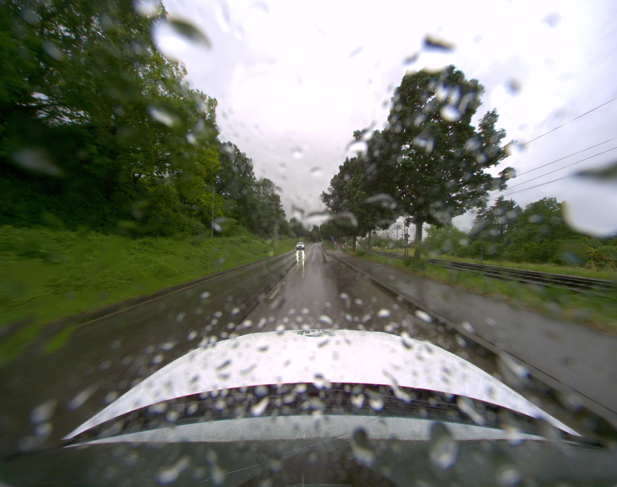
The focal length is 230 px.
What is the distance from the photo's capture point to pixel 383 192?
11505 mm

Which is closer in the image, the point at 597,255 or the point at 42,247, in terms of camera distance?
the point at 42,247

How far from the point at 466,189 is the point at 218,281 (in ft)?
38.5

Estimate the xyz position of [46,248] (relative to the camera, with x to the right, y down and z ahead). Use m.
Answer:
(-7.21, 0.17, 6.24)

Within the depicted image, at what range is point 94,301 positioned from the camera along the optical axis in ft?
17.6

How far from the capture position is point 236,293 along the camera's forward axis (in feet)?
24.1

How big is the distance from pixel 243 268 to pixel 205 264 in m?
2.79

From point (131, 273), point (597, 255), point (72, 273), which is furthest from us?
point (597, 255)

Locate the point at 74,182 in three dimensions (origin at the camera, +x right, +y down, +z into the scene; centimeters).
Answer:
(-1619, -403, 1569)

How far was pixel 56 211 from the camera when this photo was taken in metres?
11.2

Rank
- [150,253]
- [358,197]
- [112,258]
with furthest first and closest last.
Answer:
[358,197], [150,253], [112,258]

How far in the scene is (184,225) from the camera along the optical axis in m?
22.0

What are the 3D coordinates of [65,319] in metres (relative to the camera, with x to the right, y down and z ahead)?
(-4.80, 1.49, 4.48)

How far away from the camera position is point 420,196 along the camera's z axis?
9.83 meters

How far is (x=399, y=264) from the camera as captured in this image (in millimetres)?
12382

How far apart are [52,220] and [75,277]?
8.13 m

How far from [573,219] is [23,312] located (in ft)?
239

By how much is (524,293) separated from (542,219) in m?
65.7

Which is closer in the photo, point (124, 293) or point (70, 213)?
point (124, 293)

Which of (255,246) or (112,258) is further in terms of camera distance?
(255,246)

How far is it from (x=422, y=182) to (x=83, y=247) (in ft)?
41.8

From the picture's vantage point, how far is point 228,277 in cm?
1092

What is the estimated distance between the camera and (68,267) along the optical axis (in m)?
6.28
